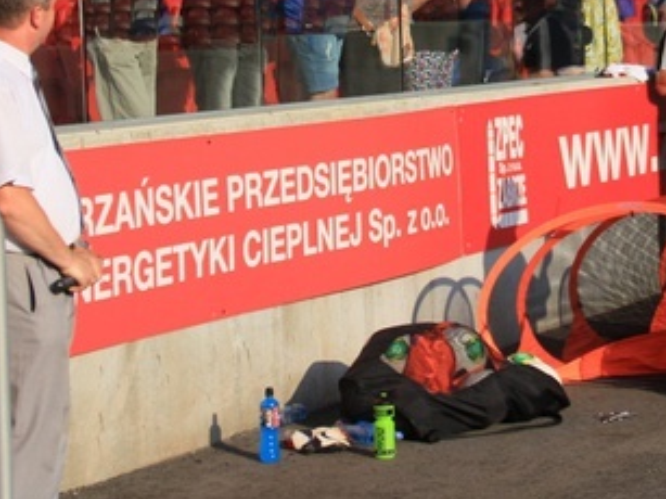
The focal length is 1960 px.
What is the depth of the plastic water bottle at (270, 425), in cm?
766.0
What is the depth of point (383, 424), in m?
7.617
